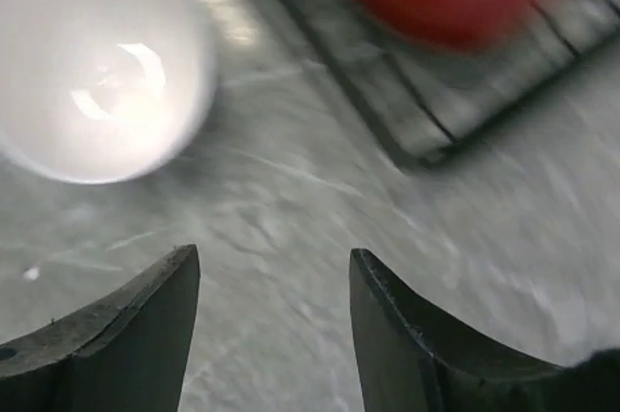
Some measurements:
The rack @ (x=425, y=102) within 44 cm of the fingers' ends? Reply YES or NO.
YES
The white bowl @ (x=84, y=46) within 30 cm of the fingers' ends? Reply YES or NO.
YES
